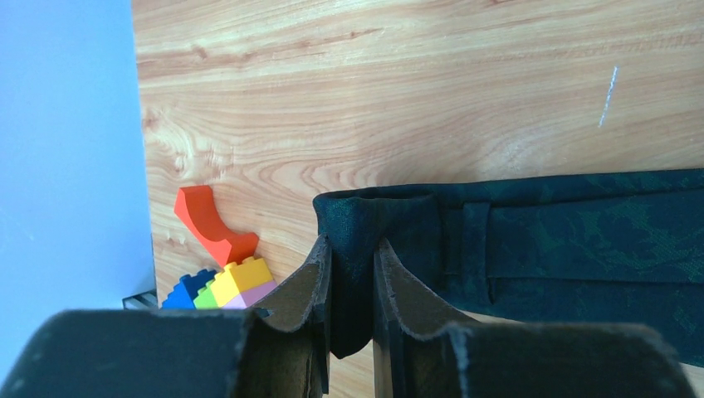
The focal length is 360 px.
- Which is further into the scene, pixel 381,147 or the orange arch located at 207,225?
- the orange arch located at 207,225
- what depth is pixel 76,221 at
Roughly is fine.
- 38 cm
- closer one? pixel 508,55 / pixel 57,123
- pixel 508,55
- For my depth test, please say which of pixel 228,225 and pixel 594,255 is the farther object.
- pixel 228,225
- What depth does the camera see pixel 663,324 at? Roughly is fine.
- 13 cm
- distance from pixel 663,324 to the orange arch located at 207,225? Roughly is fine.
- 28 cm
